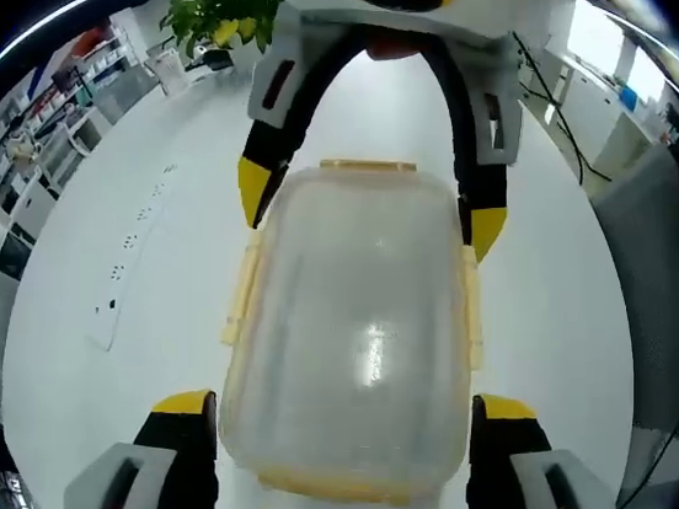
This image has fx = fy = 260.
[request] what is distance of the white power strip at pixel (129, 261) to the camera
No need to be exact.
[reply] about 23 centimeters
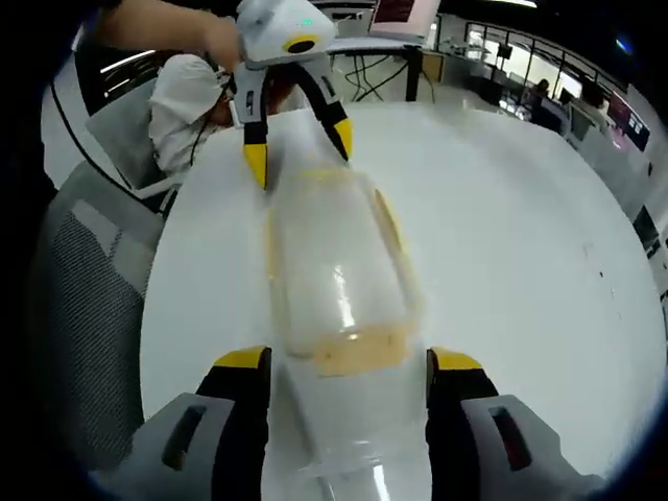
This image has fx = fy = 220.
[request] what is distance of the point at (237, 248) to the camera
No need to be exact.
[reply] about 19 centimeters
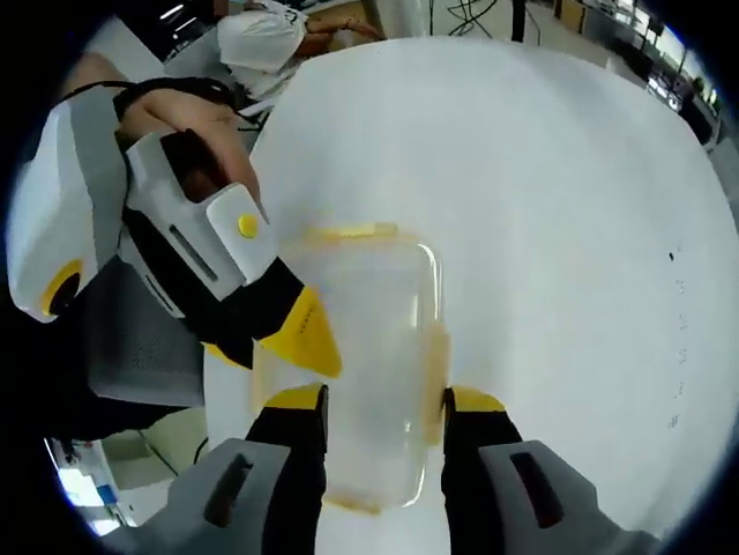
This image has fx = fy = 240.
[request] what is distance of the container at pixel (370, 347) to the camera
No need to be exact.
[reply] about 20 centimeters
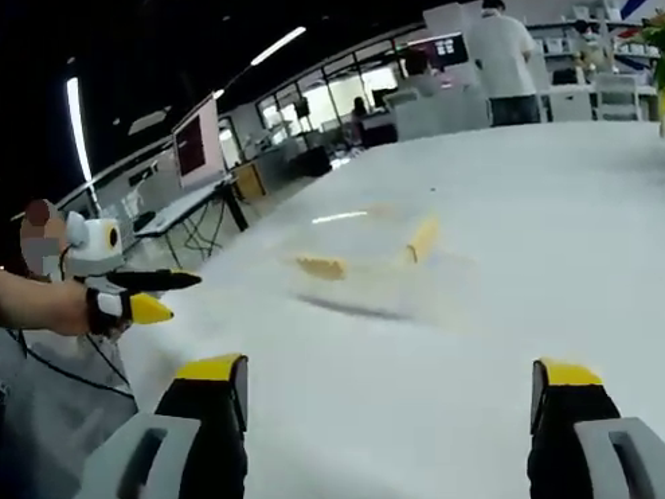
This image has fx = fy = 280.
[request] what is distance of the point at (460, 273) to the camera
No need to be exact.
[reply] about 28 centimeters
